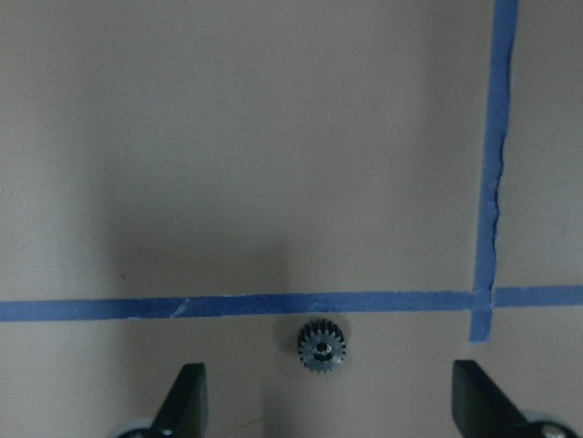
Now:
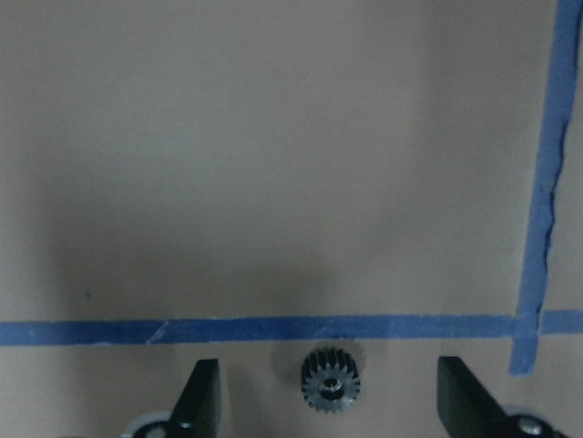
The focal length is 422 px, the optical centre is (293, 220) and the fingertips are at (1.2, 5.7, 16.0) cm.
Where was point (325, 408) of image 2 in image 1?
[318, 368]
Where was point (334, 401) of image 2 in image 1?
[325, 362]
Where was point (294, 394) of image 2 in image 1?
[292, 356]
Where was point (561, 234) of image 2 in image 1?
[505, 225]
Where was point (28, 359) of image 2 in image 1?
[71, 333]
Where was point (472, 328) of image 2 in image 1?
[437, 303]
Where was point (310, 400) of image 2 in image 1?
[305, 361]
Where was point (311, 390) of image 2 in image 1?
[305, 352]
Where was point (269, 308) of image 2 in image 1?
[270, 287]
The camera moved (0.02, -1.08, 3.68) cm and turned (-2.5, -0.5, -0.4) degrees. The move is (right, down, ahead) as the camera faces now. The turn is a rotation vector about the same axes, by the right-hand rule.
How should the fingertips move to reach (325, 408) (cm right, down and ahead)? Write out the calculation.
In image 1: (318, 368)
Lens distortion: small
With the camera's turn undone = (318, 368) rotated by (2.5, 0.5, 0.4) degrees = (320, 348)
Shift in y = 348 − 408 = -60 px
Pixels from centre = 348 − 220 = 128 px
Depth = (focal length × move down − pixels from centre × move ahead) ÷ shift = (422 × (-1.08) − 128 × 3.68) ÷ (-60) = (-455.76 − 471.04) ÷ (-60) = -926.8 ÷ (-60) = 15.4 cm
Right of the camera = (x − centre x) × depth ÷ focal length = (325 − 293) × 15.4 ÷ 422 = 1.2 cm
Down from the camera = (y − centre y) × depth ÷ focal length = (408 − 220) × 15.4 ÷ 422 = 6.9 cm
From the fingertips = (right, down, depth) − fingertips = (1.2, 6.9, 15.4) − (1.2, 5.7, 16.0) = (0.0, 1.2, -0.6) cm
Between the fingers? maybe
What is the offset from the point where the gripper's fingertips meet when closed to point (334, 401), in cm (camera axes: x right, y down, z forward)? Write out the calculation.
In image 1: (325, 362)
Lens distortion: small
With the camera's turn undone = (325, 362) rotated by (2.5, 0.5, 0.4) degrees = (327, 342)
Shift in y = 342 − 401 = -59 px
Pixels from centre = 342 − 220 = 122 px
Depth = (focal length × move down − pixels from centre × move ahead) ÷ shift = (422 × (-1.08) − 122 × 3.68) ÷ (-59) = (-455.76 − 448.96) ÷ (-59) = -904.72 ÷ (-59) = 15.3 cm
Right of the camera = (x − centre x) × depth ÷ focal length = (334 − 293) × 15.3 ÷ 422 = 1.5 cm
Down from the camera = (y − centre y) × depth ÷ focal length = (401 − 220) × 15.3 ÷ 422 = 6.6 cm
From the fingertips = (right, down, depth) − fingertips = (1.5, 6.6, 15.3) − (1.2, 5.7, 16.0) = (0.3, 0.9, -0.7) cm
Between the fingers? yes
